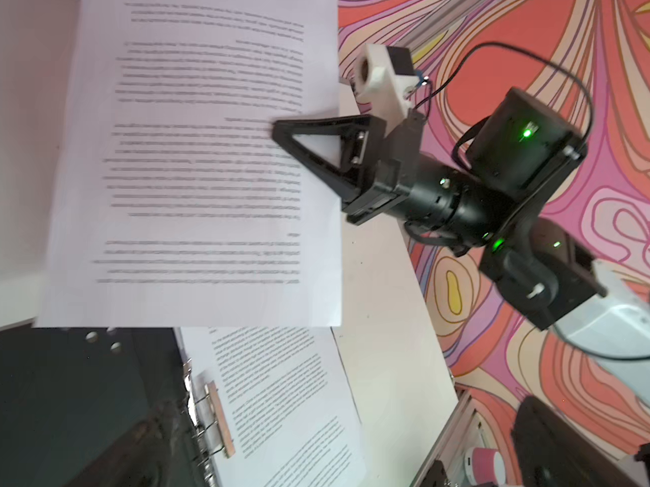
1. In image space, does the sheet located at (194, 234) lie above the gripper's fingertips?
Yes.
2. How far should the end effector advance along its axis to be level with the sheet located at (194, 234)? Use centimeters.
Around 15 centimeters.
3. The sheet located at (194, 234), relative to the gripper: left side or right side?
Left.
